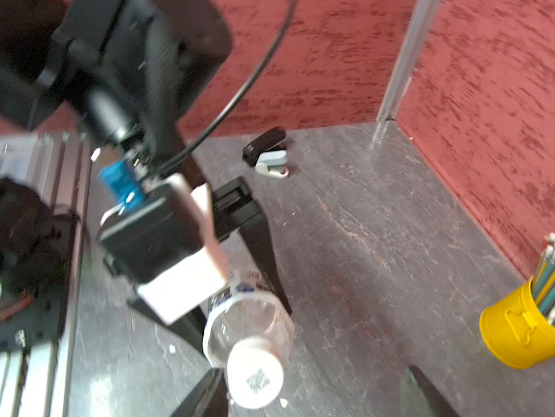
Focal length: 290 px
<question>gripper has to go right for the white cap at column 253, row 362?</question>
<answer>No.</answer>
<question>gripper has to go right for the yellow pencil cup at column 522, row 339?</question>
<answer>Yes.</answer>
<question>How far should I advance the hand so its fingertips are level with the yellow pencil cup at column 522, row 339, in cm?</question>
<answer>Close to 22.3 cm.</answer>
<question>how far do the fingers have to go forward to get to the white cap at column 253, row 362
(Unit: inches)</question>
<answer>The white cap at column 253, row 362: 1.6 in.</answer>
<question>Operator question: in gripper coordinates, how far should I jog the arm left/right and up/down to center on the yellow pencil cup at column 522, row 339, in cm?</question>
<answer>Go 28.6 cm to the right and 22.2 cm down.</answer>
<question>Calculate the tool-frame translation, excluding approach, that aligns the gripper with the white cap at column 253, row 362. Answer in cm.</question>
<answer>The in-plane displacement from the gripper axis to the white cap at column 253, row 362 amounts to 3.0 cm to the left and 3.9 cm down.</answer>
